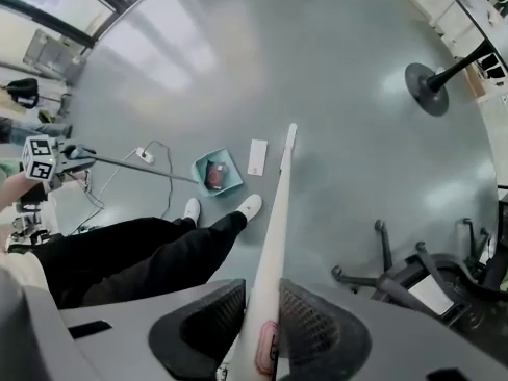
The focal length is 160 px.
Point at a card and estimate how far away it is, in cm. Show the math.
Pixel: (258, 155)
Edge pixels: (254, 175), (259, 141)
Span in pixels = √((259 − 254)² + (175 − 141)²) = 34 px
Real span ≈ 20.8 cm
Distance = focal length × real span ÷ span in pixels = 160 × 20.8 ÷ 34 = 97.9 cm
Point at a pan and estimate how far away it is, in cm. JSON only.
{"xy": [216, 171], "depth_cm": 93.4}
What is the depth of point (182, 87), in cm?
94.8
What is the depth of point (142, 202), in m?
1.092
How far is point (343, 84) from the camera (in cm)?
79.9
